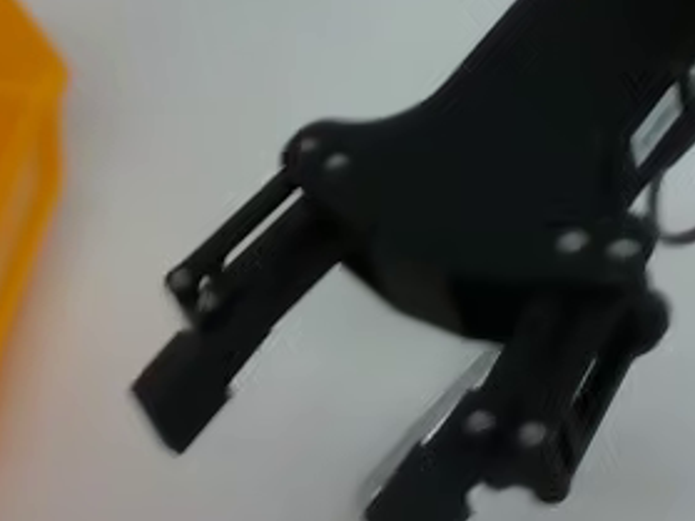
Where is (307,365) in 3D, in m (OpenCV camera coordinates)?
(-0.012, 0.032, 0.458)

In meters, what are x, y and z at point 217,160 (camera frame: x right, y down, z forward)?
(-0.044, -0.034, 0.516)

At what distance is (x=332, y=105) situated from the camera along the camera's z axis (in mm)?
538

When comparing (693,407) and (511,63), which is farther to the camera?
(693,407)

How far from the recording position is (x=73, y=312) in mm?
466

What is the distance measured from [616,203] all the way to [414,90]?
270 mm

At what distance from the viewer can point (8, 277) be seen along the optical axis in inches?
17.16

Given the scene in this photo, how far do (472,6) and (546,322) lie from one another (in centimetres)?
32.9

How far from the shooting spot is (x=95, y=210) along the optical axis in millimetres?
496

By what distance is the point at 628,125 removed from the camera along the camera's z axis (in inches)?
11.58

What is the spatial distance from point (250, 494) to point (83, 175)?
139mm

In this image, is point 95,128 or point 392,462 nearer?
point 392,462

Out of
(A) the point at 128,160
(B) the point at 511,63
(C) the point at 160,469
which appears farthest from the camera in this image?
(A) the point at 128,160

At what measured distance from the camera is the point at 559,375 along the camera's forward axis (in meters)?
0.264

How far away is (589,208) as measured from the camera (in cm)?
28.1

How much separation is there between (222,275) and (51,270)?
0.198 m

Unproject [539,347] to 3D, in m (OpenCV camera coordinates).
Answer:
(0.033, 0.015, 0.267)

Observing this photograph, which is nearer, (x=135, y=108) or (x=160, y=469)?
(x=160, y=469)

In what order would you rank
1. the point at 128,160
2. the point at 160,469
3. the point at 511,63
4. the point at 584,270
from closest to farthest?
the point at 584,270, the point at 511,63, the point at 160,469, the point at 128,160

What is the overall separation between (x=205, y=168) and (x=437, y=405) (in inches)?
4.88

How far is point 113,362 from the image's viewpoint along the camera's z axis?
45.4cm

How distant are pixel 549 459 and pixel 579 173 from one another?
0.191 feet

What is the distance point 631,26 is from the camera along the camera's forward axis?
0.310 meters
